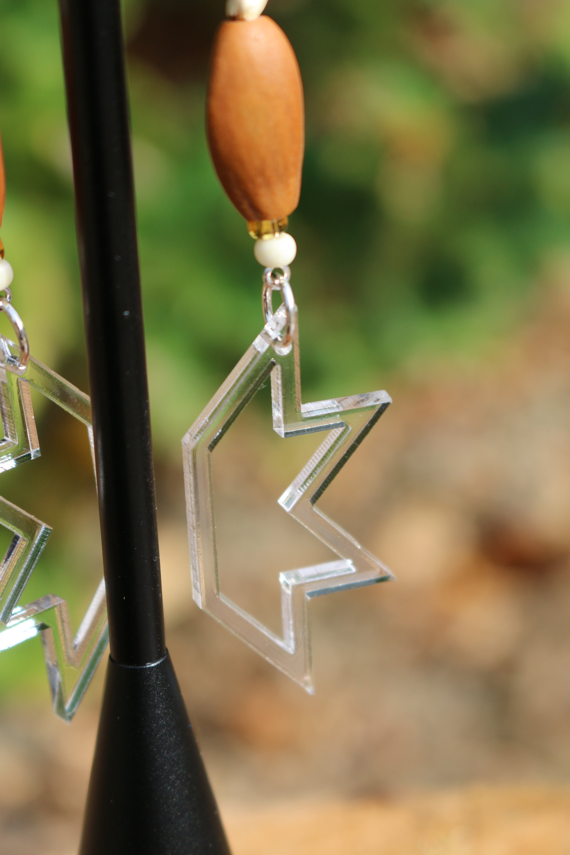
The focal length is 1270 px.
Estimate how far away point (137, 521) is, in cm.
12.4
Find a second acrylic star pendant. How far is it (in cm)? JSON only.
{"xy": [295, 499], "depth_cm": 13.6}
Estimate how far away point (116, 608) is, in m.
0.127
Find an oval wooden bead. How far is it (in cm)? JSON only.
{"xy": [257, 118], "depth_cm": 11.9}
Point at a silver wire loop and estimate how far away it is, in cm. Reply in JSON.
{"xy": [286, 297], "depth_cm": 12.7}
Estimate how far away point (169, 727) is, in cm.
13.1
